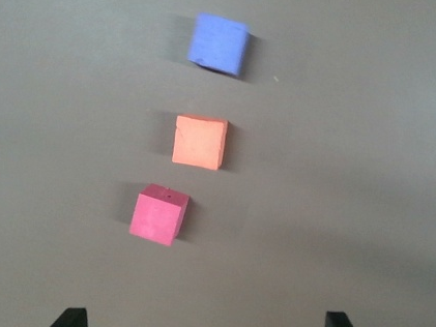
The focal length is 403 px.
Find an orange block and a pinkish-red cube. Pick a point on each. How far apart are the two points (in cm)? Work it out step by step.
Orange block: at (200, 142), depth ≈ 51.3 cm
Pinkish-red cube: at (158, 214), depth ≈ 53.7 cm
Gap in the image plane ≈ 11.0 cm
Depth gap = 53.7 - 51.3 = 2.4 cm
Straight-line distance = √(gap in the image plane² + depth gap²) = √(11.0² + 2.4²) = 11.3 cm
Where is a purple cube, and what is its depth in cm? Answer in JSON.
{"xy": [217, 45], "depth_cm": 48.7}
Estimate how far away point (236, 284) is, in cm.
61.4
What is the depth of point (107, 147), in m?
0.582
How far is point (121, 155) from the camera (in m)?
0.583
